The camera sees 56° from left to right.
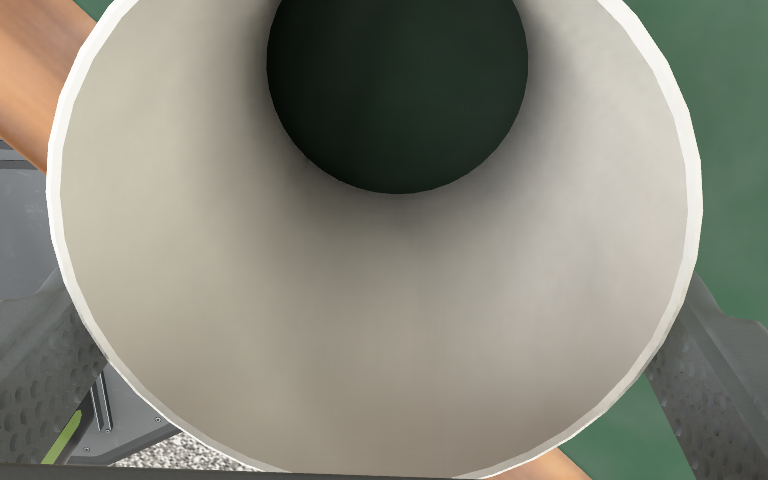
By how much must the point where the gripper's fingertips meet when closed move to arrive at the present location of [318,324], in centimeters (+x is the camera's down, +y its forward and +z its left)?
(1.1, 1.6, 1.5)

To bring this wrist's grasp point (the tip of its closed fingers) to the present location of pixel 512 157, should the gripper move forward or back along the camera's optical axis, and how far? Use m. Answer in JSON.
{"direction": "forward", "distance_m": 0.064}

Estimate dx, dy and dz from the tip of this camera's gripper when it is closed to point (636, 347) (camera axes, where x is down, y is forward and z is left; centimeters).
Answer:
(0.9, -3.9, -4.4)

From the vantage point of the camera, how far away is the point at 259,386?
15.3 centimetres

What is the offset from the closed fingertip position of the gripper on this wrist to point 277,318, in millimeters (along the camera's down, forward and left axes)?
(9, 10, 24)

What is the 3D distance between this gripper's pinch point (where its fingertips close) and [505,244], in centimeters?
4.7

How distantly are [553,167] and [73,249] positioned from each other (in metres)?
0.121

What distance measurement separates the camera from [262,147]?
22.3 cm

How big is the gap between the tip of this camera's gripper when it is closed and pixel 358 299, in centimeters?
3.1

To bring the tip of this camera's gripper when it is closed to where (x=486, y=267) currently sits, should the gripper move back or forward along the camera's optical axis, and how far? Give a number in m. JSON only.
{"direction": "forward", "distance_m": 0.029}

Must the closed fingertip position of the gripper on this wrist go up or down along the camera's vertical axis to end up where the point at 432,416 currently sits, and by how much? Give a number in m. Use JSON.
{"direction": "down", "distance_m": 0.027}

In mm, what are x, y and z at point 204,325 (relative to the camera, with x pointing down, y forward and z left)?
(18, 154, 38)

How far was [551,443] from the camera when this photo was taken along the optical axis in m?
0.131

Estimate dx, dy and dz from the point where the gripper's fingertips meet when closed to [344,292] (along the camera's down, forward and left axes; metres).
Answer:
(0.004, 0.031, 0.009)

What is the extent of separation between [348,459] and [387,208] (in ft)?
0.376

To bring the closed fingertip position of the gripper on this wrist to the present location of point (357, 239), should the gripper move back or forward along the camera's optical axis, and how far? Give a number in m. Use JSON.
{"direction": "forward", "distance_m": 0.058}

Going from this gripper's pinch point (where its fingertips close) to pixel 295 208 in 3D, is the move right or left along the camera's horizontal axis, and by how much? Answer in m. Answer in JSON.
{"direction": "left", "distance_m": 0.026}

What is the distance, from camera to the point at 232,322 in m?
0.162

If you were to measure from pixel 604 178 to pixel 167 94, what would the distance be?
0.094m

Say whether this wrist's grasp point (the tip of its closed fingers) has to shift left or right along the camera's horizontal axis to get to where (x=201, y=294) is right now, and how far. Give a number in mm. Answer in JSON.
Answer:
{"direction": "left", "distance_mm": 39}
